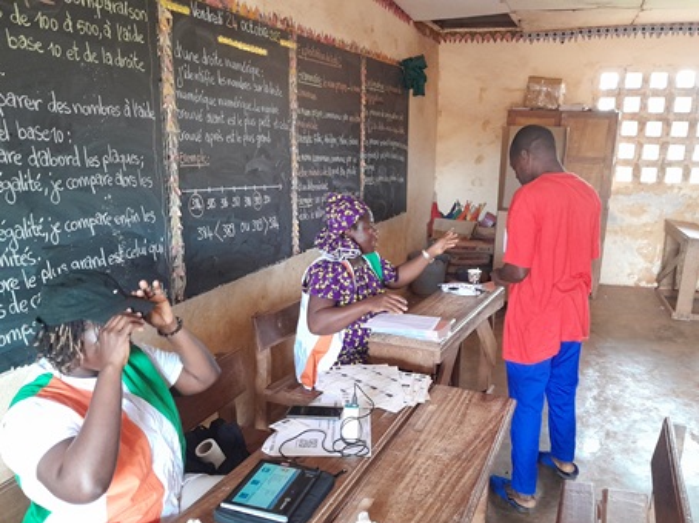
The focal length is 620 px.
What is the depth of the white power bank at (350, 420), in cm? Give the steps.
Edges: (350, 403), (350, 442)
Actual span ≈ 11.4 cm
Span in the image = 442 - 403 = 39 px
Distance = focal length · actual span / span in the image = 620 · 11.4 / 39 = 181.2 cm
